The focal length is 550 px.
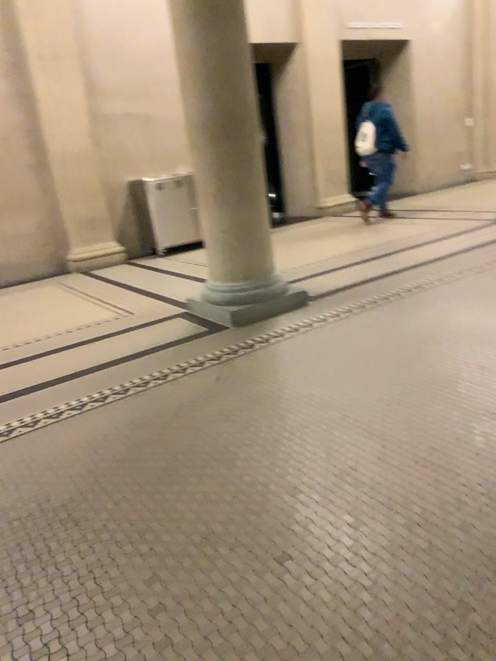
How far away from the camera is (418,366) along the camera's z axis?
2883mm

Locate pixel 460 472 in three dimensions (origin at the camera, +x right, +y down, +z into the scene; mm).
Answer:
(765, 537, 1977)

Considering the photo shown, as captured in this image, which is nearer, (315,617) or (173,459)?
(315,617)

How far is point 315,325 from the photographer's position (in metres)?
3.73

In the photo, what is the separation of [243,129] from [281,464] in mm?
2644

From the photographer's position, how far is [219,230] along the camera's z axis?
13.4 feet

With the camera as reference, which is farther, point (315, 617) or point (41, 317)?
point (41, 317)

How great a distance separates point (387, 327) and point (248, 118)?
1809 millimetres

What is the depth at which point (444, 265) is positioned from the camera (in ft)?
15.7

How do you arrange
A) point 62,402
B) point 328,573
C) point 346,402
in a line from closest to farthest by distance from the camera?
1. point 328,573
2. point 346,402
3. point 62,402

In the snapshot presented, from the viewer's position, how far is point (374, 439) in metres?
2.26

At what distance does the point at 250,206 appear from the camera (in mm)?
4109

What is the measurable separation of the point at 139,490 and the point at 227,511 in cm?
40

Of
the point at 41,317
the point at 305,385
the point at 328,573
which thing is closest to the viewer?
the point at 328,573

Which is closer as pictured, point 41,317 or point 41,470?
point 41,470

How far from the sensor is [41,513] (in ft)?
6.85

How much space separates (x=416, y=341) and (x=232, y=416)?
1263mm

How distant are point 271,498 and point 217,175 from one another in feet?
8.55

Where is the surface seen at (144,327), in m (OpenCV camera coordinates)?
(-0.78, 0.04, 4.20)

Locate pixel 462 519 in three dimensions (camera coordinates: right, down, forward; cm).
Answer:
(68, 62, 175)

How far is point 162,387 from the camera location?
3.10 metres

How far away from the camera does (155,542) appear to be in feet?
6.04

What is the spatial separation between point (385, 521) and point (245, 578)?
49 centimetres
